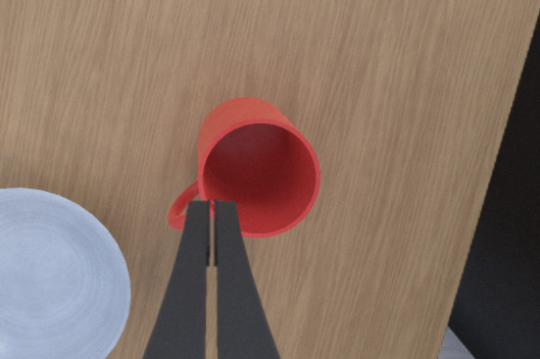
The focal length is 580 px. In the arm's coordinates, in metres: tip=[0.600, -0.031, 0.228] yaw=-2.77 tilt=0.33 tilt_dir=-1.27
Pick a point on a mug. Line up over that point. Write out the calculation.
Mug: at (253, 168)
Spot straight below the gripper: (203, 93)
Offset right in the image ~ 0.042 m
Offset up in the image ~ -0.064 m
Image right, in the arm's axes = (cos(yaw), sin(yaw)) = (cos(-2.77), sin(-2.77)) = (-0.932, -0.363)
Image up, in the arm's axes = (-sin(yaw), cos(yaw)) = (0.363, -0.932)
Move = offset right * image right + offset up * image up = 0.042 * (-0.932, -0.363) + (-0.064) * (0.363, -0.932) = (-0.062, 0.044) m
Goal = tip + move = (0.600, -0.031) + (-0.062, 0.044) = (0.538, 0.013) m
Distance to move = sqrt((-0.062)**2 + 0.044**2) = 0.076 m
Already lined up (within 0.02 m)? 0.076 >= 0.02, so no
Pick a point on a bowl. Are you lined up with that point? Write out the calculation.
Bowl: at (19, 290)
Spot straight below the gripper: (203, 93)
Offset right in the image ~ -0.155 m
Offset up in the image ~ -0.168 m
Image right, in the arm's axes = (cos(yaw), sin(yaw)) = (cos(-2.77), sin(-2.77)) = (-0.932, -0.363)
Image up, in the arm's axes = (-sin(yaw), cos(yaw)) = (0.363, -0.932)
Move = offset right * image right + offset up * image up = -0.155 * (-0.932, -0.363) + (-0.168) * (0.363, -0.932) = (0.083, 0.213) m
Goal = tip + move = (0.600, -0.031) + (0.083, 0.213) = (0.683, 0.182) m
Distance to move = sqrt(0.083**2 + 0.213**2) = 0.229 m
Lined up (within 0.02 m)? 0.229 >= 0.02, so no
